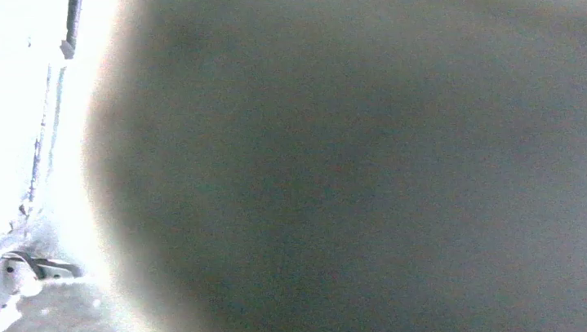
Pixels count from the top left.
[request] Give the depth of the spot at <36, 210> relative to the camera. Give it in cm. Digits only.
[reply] 33.5
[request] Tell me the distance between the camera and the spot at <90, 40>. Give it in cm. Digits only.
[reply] 30.5
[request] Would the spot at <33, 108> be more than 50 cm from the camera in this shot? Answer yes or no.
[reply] No.
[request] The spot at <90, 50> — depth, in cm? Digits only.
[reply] 30.7
